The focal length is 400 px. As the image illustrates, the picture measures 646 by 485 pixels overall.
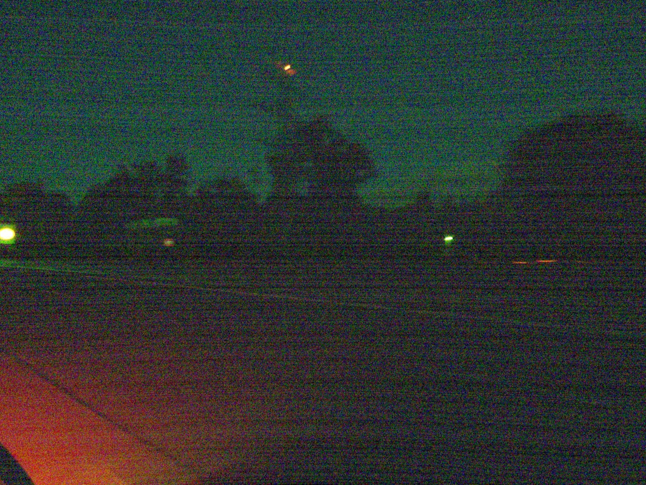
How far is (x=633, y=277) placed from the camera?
7.57 meters

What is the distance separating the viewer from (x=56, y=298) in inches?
472

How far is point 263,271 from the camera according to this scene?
13807mm

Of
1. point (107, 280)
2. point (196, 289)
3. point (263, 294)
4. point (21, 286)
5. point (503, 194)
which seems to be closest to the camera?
point (263, 294)

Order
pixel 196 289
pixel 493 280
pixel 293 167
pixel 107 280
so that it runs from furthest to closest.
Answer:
1. pixel 293 167
2. pixel 107 280
3. pixel 196 289
4. pixel 493 280

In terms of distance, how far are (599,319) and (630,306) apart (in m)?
0.53

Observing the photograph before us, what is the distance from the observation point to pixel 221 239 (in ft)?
230

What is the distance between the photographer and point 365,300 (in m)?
10.7

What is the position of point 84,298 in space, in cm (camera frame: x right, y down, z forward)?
(-731, 166, 1208)

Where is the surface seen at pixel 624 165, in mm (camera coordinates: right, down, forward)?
(36078, -8914, 49803)

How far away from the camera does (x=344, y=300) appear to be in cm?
1085

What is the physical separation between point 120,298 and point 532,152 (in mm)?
54559

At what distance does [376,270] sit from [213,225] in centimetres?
7128

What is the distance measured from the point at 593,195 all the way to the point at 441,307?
5250 cm

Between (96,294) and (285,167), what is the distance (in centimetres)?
6045

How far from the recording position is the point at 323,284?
12.1 meters

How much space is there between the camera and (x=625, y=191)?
152 feet

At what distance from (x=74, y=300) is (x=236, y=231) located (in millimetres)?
56311

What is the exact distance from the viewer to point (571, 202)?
52083mm

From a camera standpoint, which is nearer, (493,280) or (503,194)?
(493,280)

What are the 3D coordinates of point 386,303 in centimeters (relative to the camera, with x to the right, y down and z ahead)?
(157, 148, 1016)

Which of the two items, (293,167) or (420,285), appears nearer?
(420,285)
